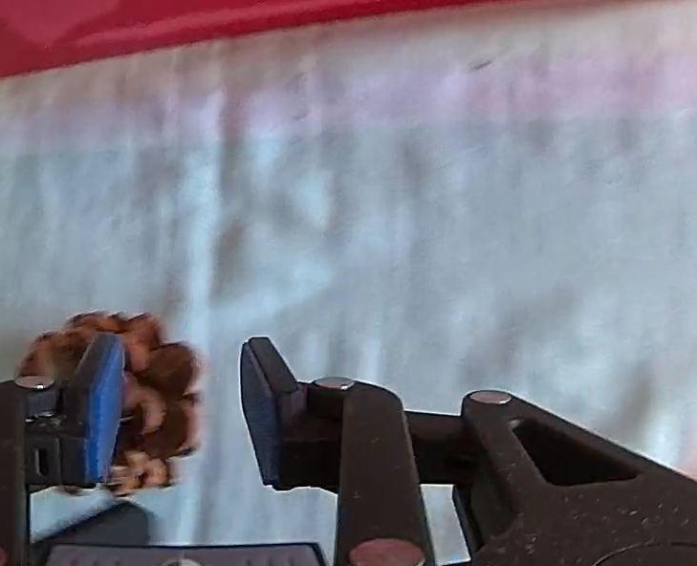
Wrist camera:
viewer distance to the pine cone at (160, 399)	18.3 centimeters
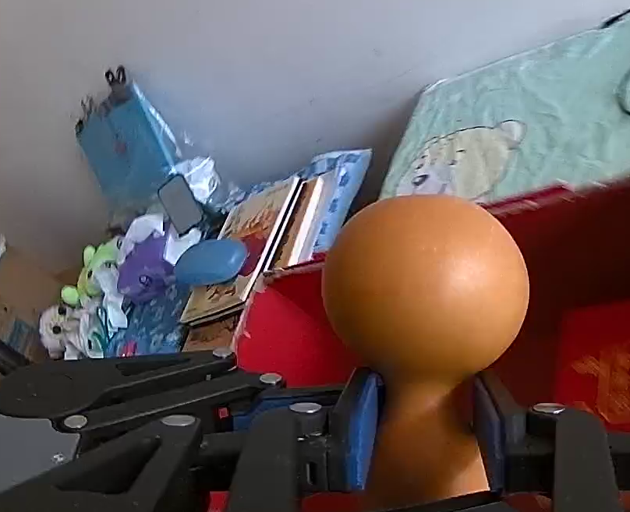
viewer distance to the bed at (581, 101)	53.3 centimeters
